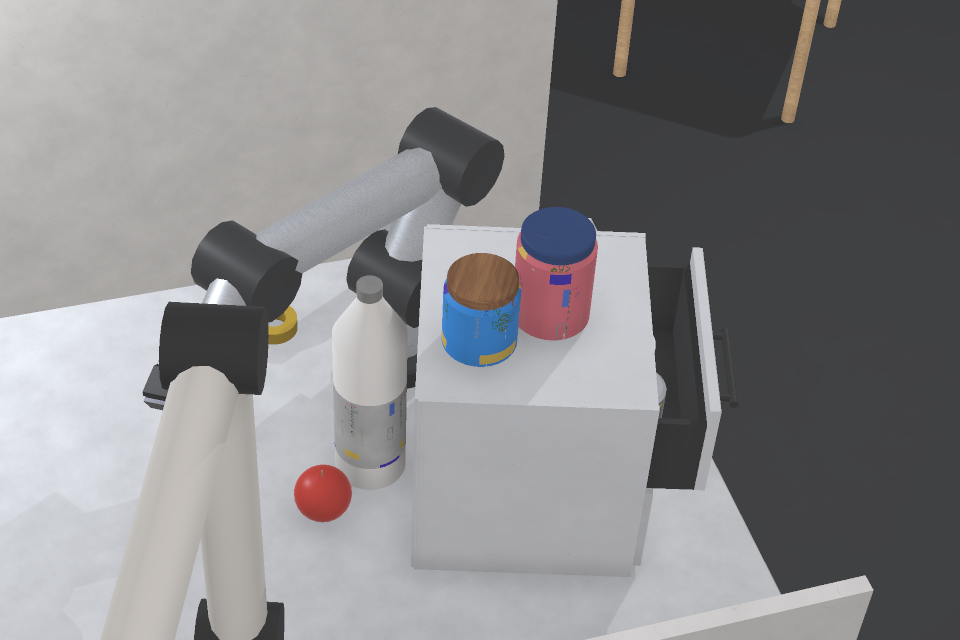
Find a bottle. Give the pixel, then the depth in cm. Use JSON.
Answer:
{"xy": [370, 389], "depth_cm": 198.9}

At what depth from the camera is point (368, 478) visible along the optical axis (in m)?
2.104

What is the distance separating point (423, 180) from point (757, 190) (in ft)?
5.068

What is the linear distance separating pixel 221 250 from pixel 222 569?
497mm

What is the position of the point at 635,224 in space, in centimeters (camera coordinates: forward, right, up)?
(340.4, 30.9, 19.0)

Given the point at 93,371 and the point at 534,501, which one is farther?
the point at 93,371

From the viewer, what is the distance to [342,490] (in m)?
2.049

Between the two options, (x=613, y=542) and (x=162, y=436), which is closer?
(x=162, y=436)

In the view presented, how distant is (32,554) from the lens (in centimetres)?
202.9

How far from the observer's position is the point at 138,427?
7.136 ft

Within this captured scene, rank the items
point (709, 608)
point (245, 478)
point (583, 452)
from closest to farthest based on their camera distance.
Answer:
point (245, 478) → point (583, 452) → point (709, 608)

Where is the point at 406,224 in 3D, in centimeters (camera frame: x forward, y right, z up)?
(212.6, -9.1, 11.8)

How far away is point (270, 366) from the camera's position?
88.94 inches

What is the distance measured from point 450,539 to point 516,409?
0.786 feet

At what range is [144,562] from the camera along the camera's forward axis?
141.1 centimetres

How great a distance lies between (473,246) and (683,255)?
4.610 ft

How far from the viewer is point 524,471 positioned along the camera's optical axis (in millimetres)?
1907

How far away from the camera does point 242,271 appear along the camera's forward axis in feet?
6.610
